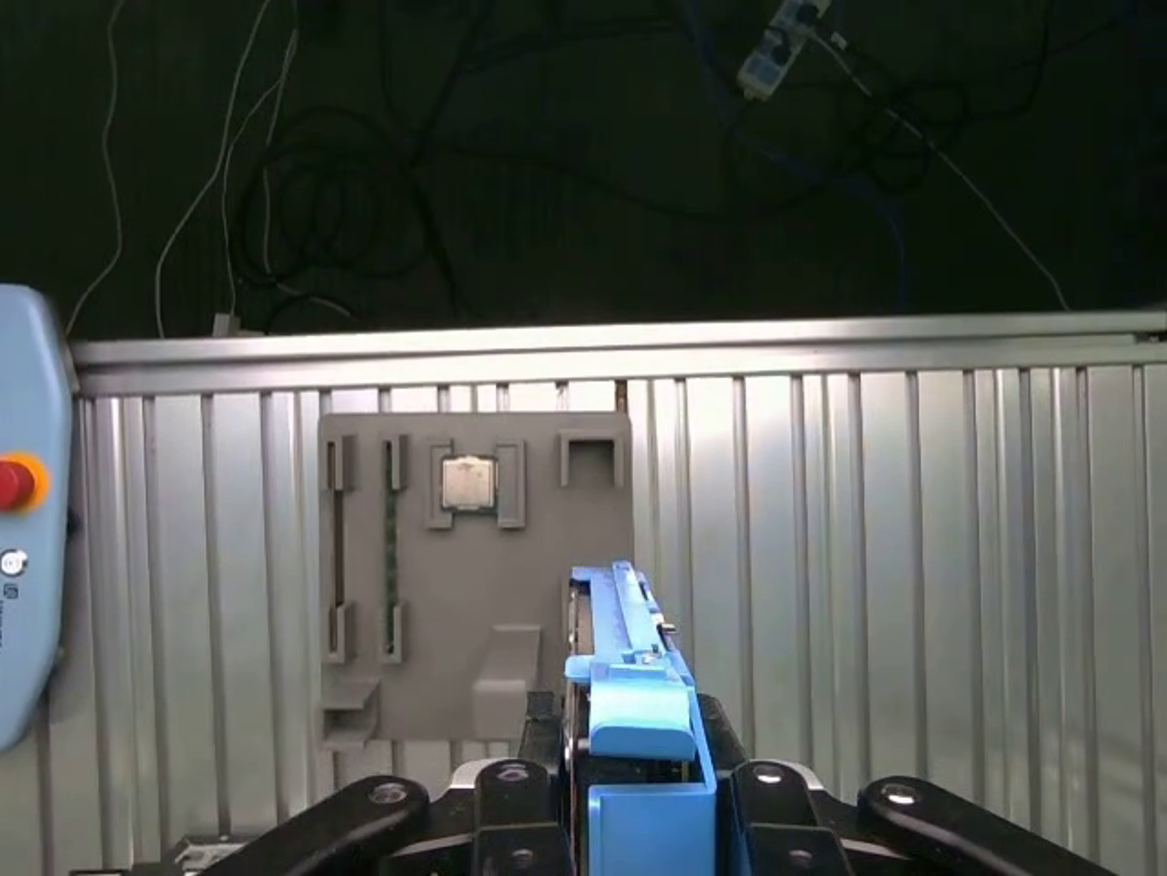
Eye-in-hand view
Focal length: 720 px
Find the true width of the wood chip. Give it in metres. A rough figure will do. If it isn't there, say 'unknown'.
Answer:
unknown
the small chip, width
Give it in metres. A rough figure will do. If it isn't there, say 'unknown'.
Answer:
Roughly 0.03 m.
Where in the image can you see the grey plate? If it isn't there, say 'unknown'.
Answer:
(402, 637)
